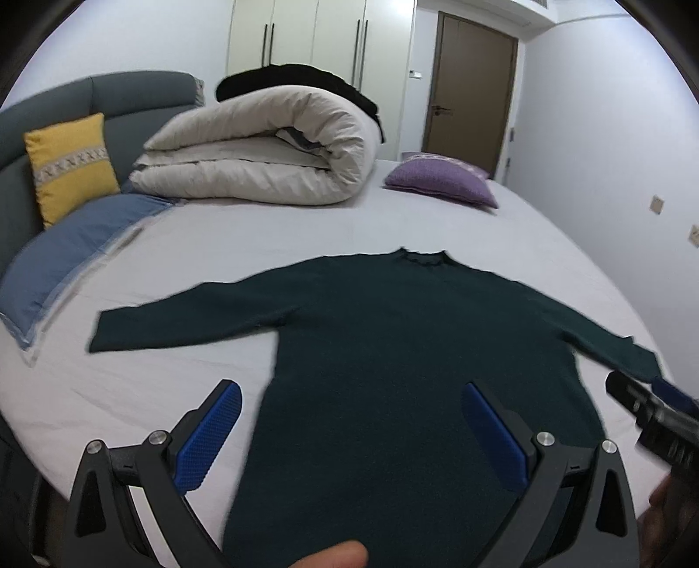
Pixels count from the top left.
**Question:** Is it the dark green long-sleeved sweater at pixel x=393, y=349 or the purple cushion at pixel x=442, y=178 that's farther from the camera?
**Answer:** purple cushion

**Question:** Is it the rolled cream duvet at pixel x=263, y=154 or the white bed at pixel x=263, y=237 that's farther from the camera?
**Answer:** rolled cream duvet

**Question:** Is it pixel x=351, y=413 or pixel x=200, y=177 that's farther from the camera?
**Answer:** pixel x=200, y=177

**Question:** Is it pixel x=243, y=245 or pixel x=473, y=157 that's farther from the camera?
**Answer:** pixel x=473, y=157

